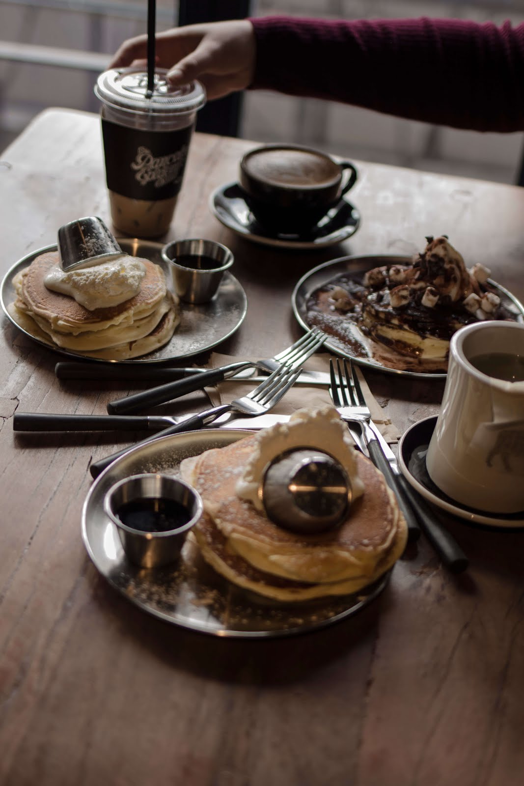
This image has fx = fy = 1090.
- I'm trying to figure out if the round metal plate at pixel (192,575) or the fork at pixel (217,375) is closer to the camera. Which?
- the round metal plate
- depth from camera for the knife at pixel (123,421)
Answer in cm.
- approx. 80 cm
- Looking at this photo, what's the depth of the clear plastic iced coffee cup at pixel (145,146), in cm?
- approx. 98 cm
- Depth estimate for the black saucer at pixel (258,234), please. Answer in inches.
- approx. 42 in
